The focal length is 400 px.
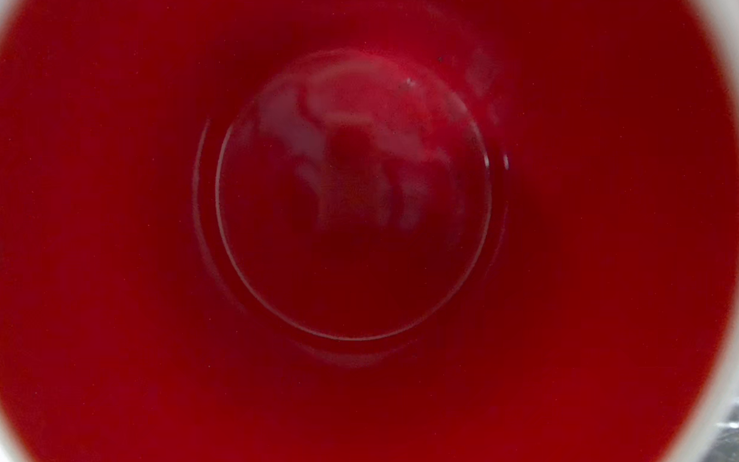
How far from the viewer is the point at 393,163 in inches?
4.47

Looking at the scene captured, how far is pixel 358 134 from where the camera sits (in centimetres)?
11.2

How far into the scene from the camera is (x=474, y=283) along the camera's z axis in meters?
0.113

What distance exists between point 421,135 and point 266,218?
4.8 centimetres

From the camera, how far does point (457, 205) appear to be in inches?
4.56

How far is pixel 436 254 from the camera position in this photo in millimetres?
117

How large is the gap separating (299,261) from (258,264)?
0.038 ft

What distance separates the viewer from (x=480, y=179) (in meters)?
0.115

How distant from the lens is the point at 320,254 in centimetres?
11.6

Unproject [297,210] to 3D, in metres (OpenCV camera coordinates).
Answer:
(-0.020, -0.005, 0.114)

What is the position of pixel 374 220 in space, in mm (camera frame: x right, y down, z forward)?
(2, -2, 116)

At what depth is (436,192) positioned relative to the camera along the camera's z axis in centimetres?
11.5

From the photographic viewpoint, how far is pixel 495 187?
112 millimetres

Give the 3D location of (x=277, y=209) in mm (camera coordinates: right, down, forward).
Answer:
(-26, -5, 114)

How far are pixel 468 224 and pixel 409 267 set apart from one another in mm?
20
